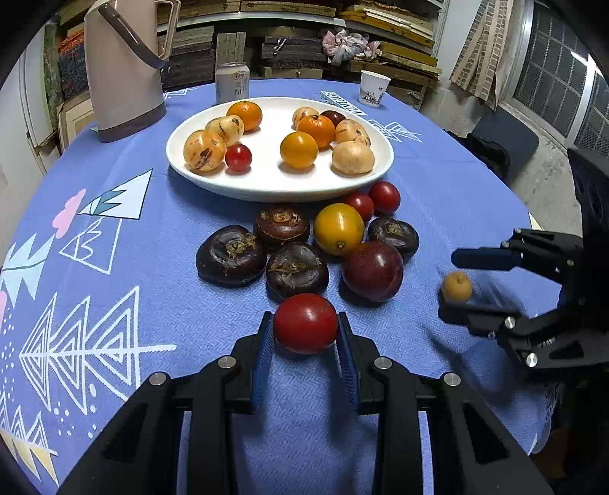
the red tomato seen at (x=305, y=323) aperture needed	3.1 cm
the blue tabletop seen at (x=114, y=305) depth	12.9 cm
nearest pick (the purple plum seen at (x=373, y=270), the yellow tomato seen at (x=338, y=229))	The purple plum
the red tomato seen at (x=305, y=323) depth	10.5 cm
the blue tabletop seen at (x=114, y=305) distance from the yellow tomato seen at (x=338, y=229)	17.4 cm
